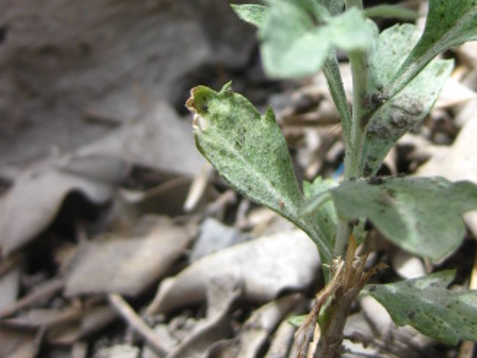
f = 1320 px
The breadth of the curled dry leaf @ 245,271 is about 1.5 centimeters.
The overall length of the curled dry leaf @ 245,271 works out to 4.0 centimeters.
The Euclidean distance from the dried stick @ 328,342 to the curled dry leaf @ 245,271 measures 6.5 centimeters.
